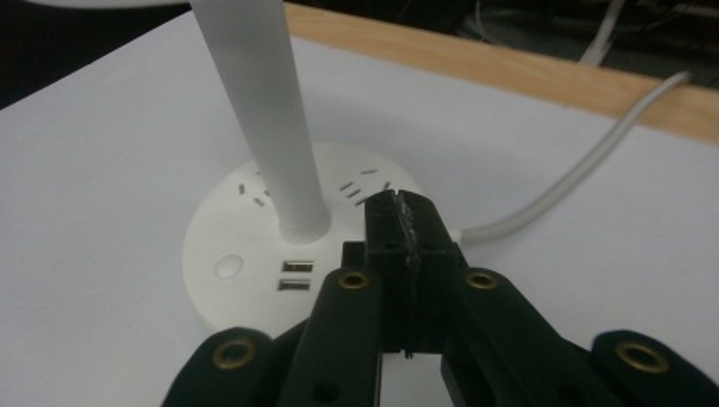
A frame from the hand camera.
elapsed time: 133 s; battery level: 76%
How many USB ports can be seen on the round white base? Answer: There are two USB ports on the base.
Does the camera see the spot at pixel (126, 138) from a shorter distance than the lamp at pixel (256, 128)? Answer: no
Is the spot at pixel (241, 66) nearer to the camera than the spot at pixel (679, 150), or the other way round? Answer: spot at pixel (241, 66)
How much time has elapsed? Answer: 133 seconds have elapsed.
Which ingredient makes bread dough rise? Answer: Yeast.
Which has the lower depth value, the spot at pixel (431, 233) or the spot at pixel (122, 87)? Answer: spot at pixel (431, 233)
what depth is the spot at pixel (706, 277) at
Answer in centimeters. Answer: 16.9
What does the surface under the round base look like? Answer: It is a flat, plain white surface with a light wooden strip along the far edge.
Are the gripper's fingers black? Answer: Yes, the gripper's fingers are black.
